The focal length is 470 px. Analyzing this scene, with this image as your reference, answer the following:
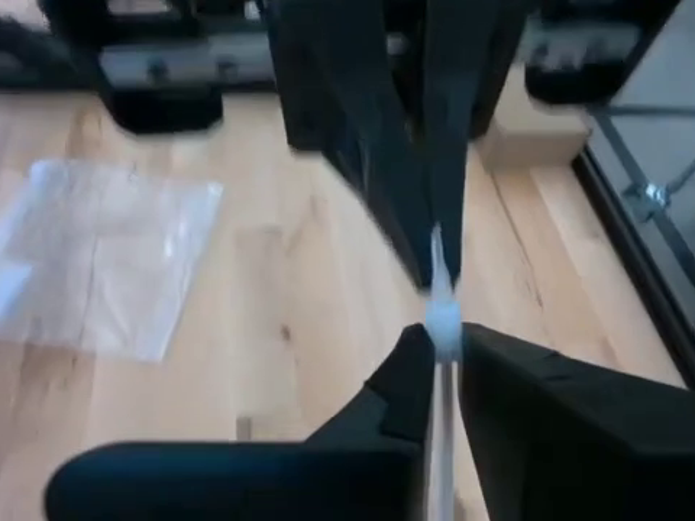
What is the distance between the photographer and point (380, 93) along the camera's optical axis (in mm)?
120

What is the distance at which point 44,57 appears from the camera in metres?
0.445

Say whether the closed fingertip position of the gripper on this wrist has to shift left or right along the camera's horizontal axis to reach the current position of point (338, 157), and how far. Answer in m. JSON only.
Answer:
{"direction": "left", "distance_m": 0.024}

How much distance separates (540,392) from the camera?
2.40 inches

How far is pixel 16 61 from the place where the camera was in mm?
461

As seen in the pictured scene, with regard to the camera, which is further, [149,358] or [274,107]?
[274,107]

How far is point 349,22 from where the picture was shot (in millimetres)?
117

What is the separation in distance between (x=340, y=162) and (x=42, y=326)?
0.293m

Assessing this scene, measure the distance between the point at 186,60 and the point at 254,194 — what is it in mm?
283

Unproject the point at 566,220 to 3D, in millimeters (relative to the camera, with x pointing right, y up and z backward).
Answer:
(220, 40, -450)

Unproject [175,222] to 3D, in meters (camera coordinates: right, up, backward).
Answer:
(-0.141, 0.032, -0.404)

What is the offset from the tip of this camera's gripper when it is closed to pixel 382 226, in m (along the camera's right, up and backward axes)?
(-0.011, 0.028, -0.022)

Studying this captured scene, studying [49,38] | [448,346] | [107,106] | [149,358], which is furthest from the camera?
[49,38]

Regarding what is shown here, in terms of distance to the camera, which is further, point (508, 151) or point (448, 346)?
point (508, 151)

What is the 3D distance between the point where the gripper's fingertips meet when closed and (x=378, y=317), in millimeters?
267

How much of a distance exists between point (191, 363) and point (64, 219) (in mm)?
166

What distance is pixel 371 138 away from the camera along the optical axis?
11.9 centimetres

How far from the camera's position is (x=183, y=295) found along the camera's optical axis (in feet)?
1.205

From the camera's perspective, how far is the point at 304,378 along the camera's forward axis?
341 millimetres

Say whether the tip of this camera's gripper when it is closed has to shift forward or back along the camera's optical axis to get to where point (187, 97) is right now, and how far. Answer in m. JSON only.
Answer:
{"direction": "forward", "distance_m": 0.065}

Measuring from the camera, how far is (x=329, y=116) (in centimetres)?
14.8

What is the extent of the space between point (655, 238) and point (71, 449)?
1.634 meters

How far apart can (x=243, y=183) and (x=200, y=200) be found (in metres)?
0.041

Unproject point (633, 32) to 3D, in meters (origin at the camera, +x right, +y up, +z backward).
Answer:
(0.097, 0.077, -0.149)

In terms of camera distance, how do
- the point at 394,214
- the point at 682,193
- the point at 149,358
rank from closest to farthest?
the point at 394,214 < the point at 149,358 < the point at 682,193

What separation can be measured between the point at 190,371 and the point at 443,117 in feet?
0.915
